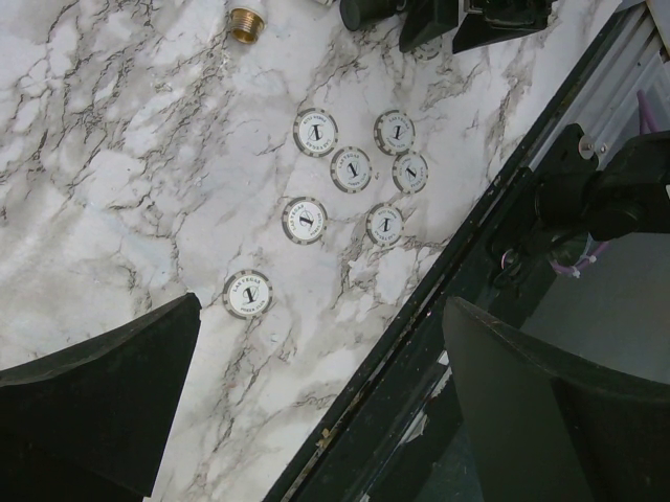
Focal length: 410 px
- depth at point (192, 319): 146mm
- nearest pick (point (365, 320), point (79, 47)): Point (79, 47)
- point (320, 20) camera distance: 335mm
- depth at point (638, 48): 533mm
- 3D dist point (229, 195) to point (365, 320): 167mm
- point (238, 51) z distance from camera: 309mm
